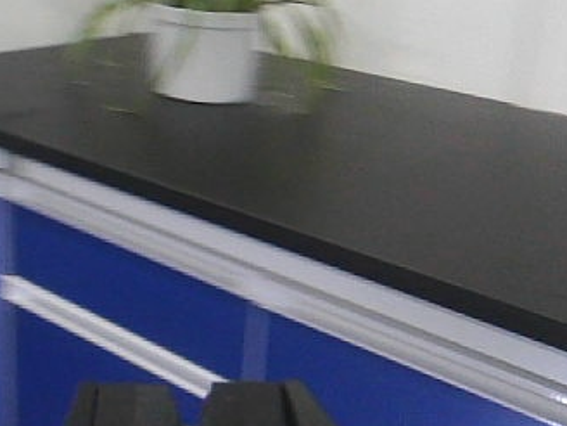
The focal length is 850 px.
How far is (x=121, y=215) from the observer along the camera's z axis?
947 mm

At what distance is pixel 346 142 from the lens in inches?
44.35

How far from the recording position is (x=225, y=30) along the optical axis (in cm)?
117.0

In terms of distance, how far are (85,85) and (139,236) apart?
1.304 feet

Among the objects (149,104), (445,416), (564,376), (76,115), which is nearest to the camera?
(564,376)

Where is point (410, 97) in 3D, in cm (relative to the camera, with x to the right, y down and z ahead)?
(20.0, -18.3, 138.6)

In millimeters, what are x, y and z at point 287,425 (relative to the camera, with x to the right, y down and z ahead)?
(1, 26, 105)

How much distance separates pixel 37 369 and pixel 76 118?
337 mm

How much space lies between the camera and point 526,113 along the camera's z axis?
53.70 inches

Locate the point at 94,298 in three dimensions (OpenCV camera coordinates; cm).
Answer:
(-22.9, 10.5, 101.3)

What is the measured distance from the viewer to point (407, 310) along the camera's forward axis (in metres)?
0.791

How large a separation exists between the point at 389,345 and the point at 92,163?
388mm

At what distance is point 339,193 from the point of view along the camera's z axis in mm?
948

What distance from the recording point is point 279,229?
2.776 ft

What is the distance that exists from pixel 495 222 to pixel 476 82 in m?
0.593

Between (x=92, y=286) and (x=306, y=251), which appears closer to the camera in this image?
(x=306, y=251)

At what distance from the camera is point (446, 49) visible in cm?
146.4

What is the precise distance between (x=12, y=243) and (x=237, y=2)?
45.0cm

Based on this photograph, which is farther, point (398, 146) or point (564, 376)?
point (398, 146)

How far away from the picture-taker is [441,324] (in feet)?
2.548

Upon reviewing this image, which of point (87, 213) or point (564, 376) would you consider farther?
point (87, 213)

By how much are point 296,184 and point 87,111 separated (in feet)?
1.109

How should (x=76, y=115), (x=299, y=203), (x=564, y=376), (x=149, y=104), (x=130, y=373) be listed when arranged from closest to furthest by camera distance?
1. (x=564, y=376)
2. (x=299, y=203)
3. (x=130, y=373)
4. (x=76, y=115)
5. (x=149, y=104)
